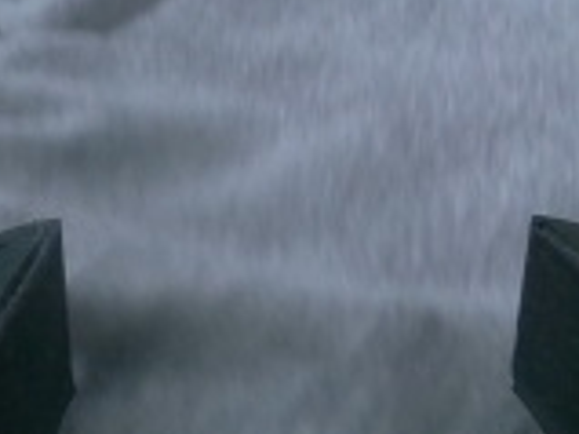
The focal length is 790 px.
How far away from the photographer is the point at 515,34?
19.7 centimetres

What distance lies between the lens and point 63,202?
0.511ft

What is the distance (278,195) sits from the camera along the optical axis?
16.4 centimetres

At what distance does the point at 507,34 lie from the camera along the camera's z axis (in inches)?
7.74

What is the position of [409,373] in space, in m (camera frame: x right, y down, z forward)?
(0.019, 0.026, 0.132)

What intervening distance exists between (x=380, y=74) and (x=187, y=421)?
9.8 cm

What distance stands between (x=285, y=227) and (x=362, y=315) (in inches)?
1.11

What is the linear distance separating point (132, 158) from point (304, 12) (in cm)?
5.7

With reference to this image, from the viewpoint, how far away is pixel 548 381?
0.096 meters

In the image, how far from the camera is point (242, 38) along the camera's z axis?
183 mm

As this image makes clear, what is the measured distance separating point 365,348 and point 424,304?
1.7 cm

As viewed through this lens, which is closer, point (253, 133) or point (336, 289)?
point (336, 289)

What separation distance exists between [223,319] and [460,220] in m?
0.059

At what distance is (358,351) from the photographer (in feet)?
0.438

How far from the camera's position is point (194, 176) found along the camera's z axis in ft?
0.537

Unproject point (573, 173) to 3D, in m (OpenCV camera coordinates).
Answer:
(0.060, -0.009, 0.176)

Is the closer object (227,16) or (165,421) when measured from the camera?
(165,421)

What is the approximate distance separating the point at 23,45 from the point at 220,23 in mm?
45

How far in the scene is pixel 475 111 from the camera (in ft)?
0.598

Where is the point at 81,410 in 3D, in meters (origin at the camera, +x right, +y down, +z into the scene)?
(-0.032, 0.029, 0.118)

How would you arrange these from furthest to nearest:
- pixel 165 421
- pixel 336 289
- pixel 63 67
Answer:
pixel 63 67 → pixel 336 289 → pixel 165 421

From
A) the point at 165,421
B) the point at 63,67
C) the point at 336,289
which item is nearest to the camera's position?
the point at 165,421
